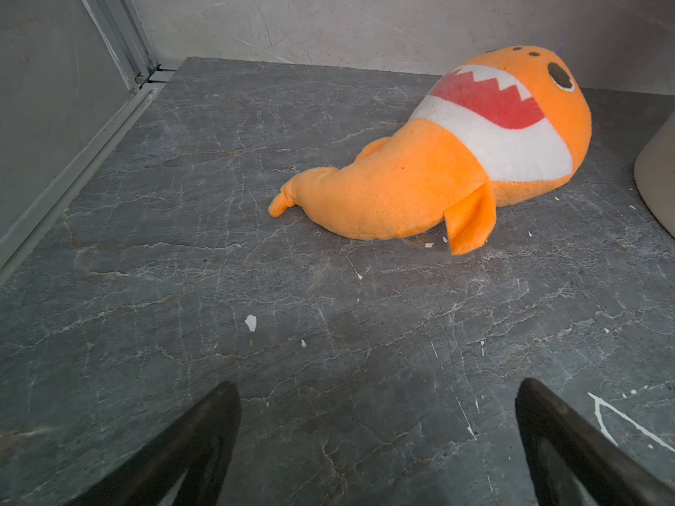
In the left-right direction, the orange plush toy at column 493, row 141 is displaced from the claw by 7 cm to the right.
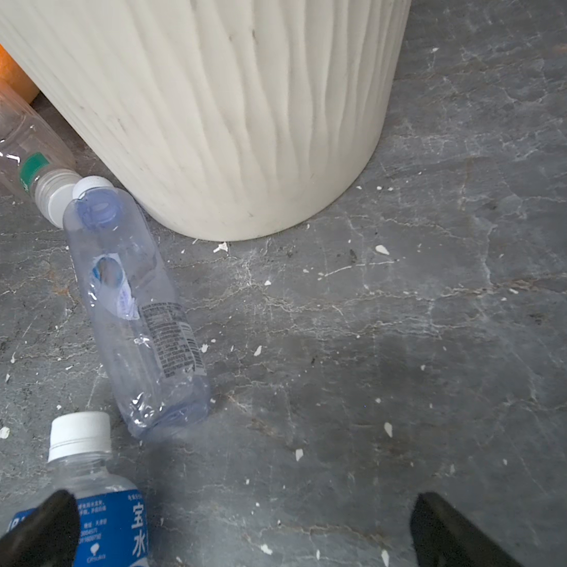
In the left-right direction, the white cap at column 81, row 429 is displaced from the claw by 9 cm to the left.
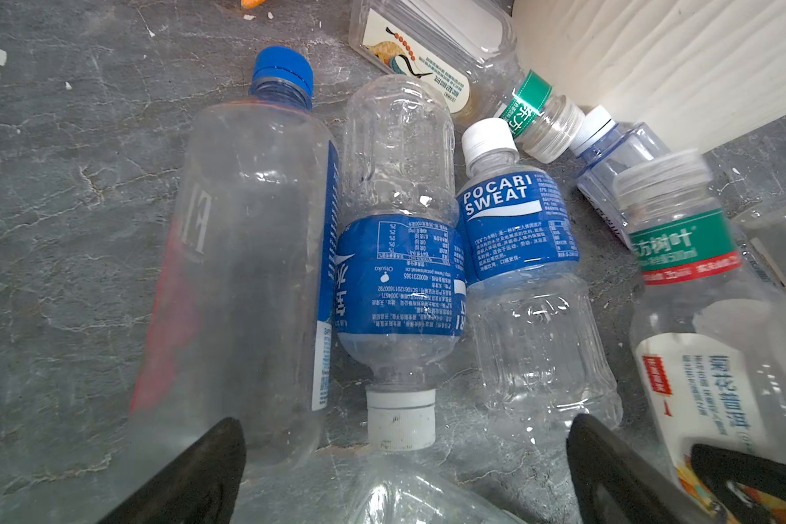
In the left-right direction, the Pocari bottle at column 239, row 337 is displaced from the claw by 6 cm to the left.
